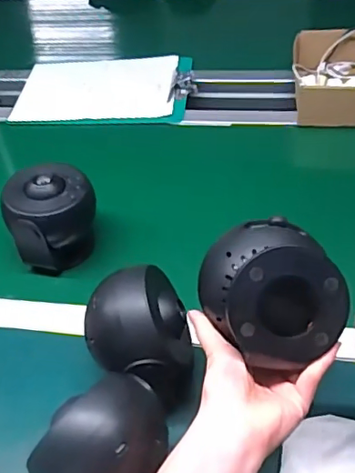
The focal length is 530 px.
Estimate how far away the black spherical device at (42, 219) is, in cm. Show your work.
Opposite edges: (48, 163), (48, 274)
Real size ~ 14.8 cm
Size in pixels = 274 - 163 = 111 px
Depth = focal length * real size / size in pixels = 530 * 14.8 / 111 = 70.7 cm
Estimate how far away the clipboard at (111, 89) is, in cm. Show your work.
Opposite edges: (18, 99), (187, 96)
Real size ~ 33.2 cm
Size in pixels = sqrt((187 - 18)**2 + (99 - 96)**2) = 169 px
Depth = focal length * real size / size in pixels = 530 * 33.2 / 169 = 104.1 cm
